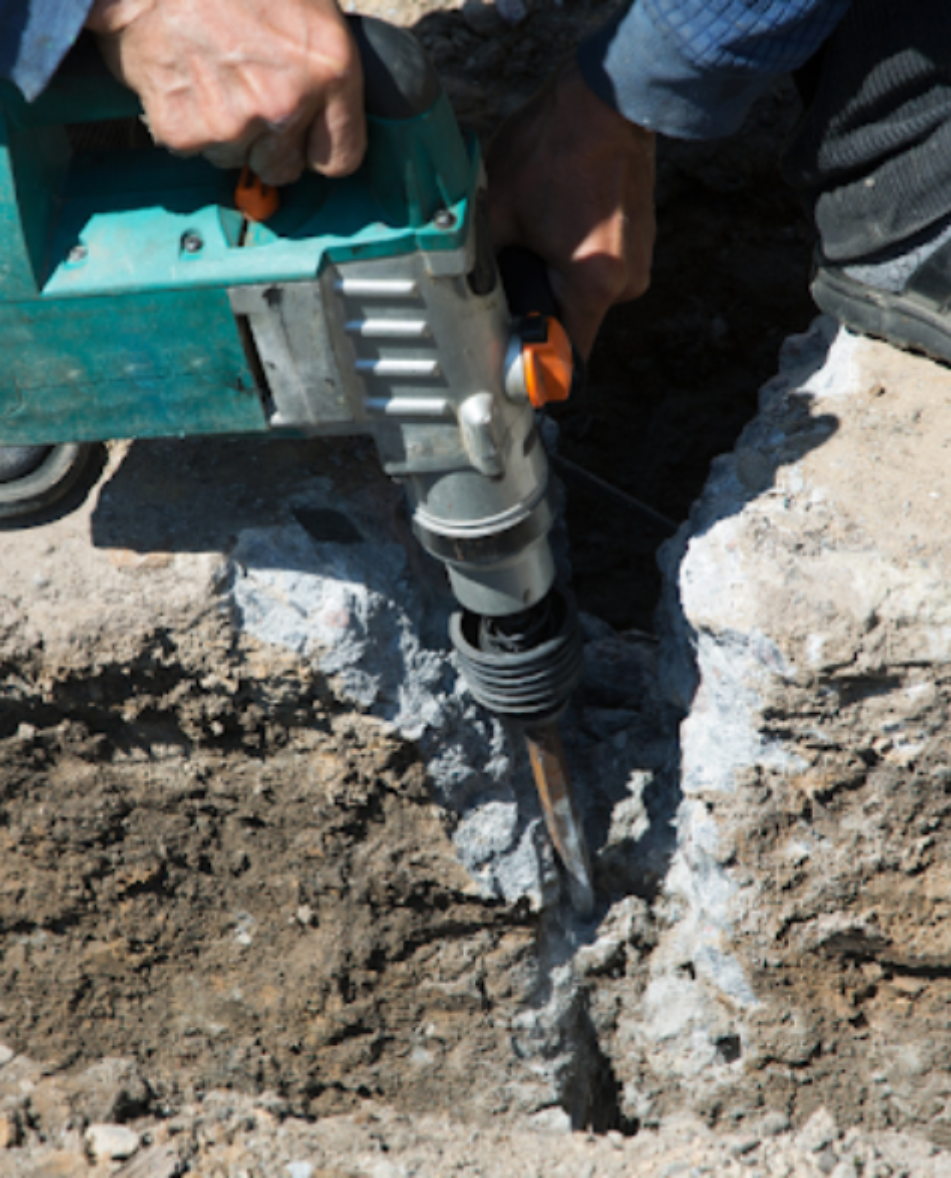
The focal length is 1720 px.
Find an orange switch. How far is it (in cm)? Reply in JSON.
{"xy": [546, 360], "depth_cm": 106.4}
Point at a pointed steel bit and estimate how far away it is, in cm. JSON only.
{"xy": [560, 811], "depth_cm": 129.7}
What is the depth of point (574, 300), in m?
1.18
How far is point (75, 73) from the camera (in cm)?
102.5
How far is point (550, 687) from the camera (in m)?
1.19
